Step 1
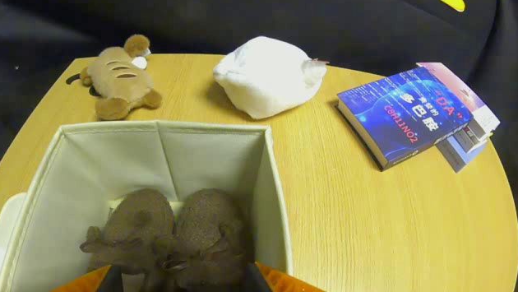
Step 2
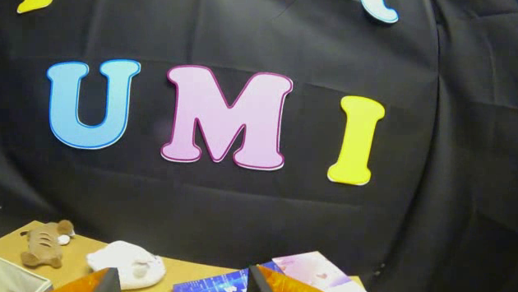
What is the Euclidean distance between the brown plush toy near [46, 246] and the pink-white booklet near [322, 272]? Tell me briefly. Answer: 74.9 cm or so.
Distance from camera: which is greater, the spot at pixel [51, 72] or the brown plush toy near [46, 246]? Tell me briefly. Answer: The farther one is the spot at pixel [51, 72].
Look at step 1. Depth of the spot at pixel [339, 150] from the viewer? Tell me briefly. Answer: The depth is 44.4 cm.
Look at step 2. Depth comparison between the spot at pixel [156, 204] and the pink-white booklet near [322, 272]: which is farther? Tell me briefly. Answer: I think the spot at pixel [156, 204].
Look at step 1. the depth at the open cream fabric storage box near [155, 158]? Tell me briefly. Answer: 23.7 cm.
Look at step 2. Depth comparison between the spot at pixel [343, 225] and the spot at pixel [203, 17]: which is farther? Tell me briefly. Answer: Farther: the spot at pixel [343, 225]
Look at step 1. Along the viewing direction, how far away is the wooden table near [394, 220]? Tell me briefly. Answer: Roughly 36.8 cm from the viewpoint.
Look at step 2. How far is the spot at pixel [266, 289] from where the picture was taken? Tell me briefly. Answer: It's 11.5 cm away.
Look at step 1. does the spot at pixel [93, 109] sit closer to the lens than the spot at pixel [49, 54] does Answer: Yes
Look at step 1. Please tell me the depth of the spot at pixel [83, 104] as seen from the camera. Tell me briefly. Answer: The spot at pixel [83, 104] sits about 46.4 cm away.
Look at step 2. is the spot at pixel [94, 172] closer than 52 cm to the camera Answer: No
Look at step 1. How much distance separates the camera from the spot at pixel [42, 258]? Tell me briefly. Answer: It's 13.9 cm away.
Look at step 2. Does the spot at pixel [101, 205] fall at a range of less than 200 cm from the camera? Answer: Yes
